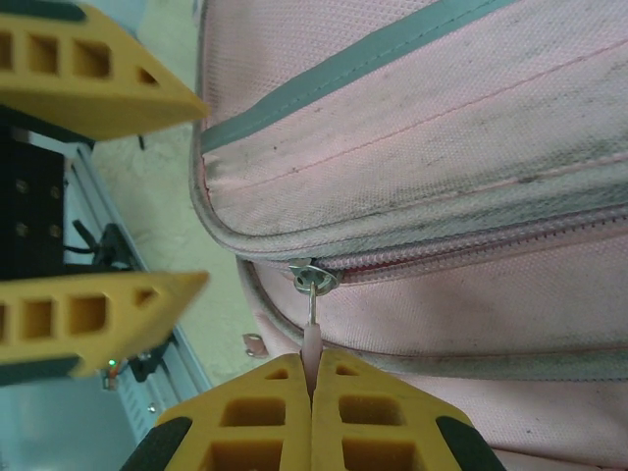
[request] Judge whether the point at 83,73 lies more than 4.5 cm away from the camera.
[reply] Yes.
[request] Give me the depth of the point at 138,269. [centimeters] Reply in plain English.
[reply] The estimated depth of the point at 138,269 from the camera is 43 cm.
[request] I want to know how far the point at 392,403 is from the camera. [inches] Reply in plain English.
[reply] The camera sees the point at 392,403 at a depth of 3 in.
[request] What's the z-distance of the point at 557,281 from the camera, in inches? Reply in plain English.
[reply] The range from the camera to the point at 557,281 is 3 in.
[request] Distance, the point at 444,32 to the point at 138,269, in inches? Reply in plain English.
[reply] Straight-line distance, the point at 444,32 to the point at 138,269: 16 in.
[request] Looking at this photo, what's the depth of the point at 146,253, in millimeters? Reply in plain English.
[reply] The range from the camera to the point at 146,253 is 422 mm.
